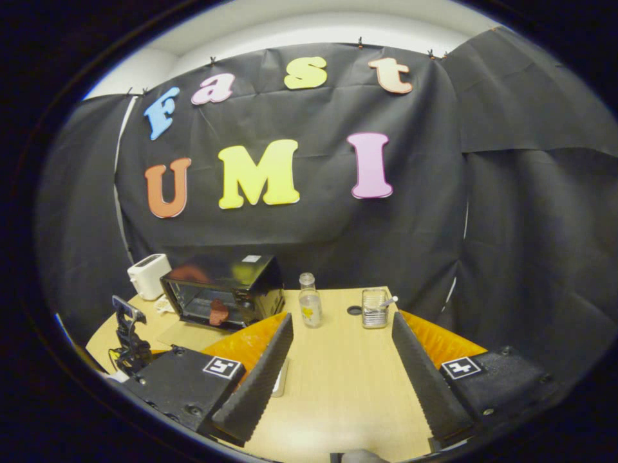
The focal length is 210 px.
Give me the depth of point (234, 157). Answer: About 81.6 centimeters.
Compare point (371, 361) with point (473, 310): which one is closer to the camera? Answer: That's point (371, 361).
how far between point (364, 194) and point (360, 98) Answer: It comes to 50.0 centimeters.
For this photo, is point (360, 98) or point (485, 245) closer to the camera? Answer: Looks like point (485, 245).
